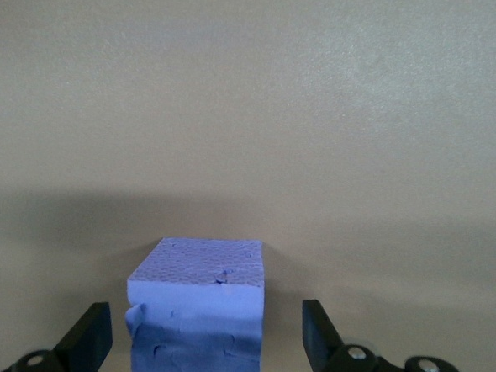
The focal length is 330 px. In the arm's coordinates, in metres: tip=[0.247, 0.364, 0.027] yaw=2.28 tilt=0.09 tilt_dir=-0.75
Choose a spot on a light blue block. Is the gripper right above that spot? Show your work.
Light blue block: at (196, 292)
Going straight down, the gripper lands at: (207, 306)
Offset right in the picture ≈ 0.001 m
Offset up in the picture ≈ 0.024 m
Picture right, in the arm's axes = (cos(yaw), sin(yaw)) = (cos(2.28), sin(2.28)) = (-0.651, 0.759)
Picture up, in the arm's axes = (-sin(yaw), cos(yaw)) = (-0.759, -0.651)
Move = offset right * picture right + offset up * picture up = 0.001 * (-0.651, 0.759) + 0.024 * (-0.759, -0.651) = (-0.019, -0.015) m
Target = tip + move = (0.247, 0.364) + (-0.019, -0.015) = (0.228, 0.349) m
Length of the move = sqrt((-0.019)^2 + (-0.015)^2) = 0.024 m
Lined up (within 0.02 m)? 0.024 >= 0.02, so no
